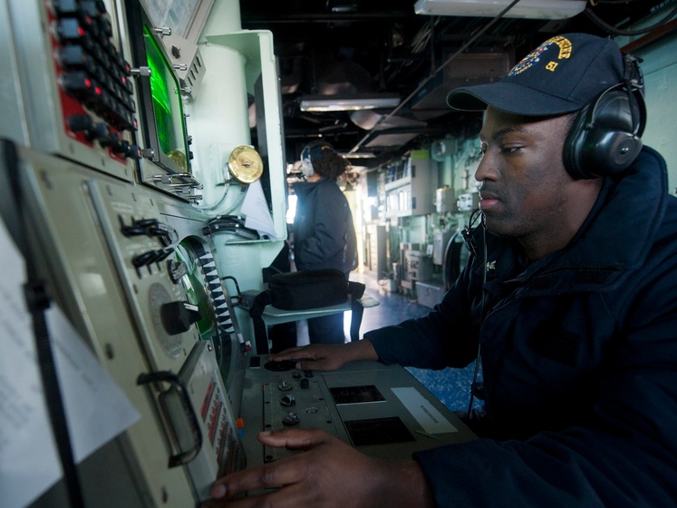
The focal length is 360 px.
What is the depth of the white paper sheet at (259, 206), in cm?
170.4
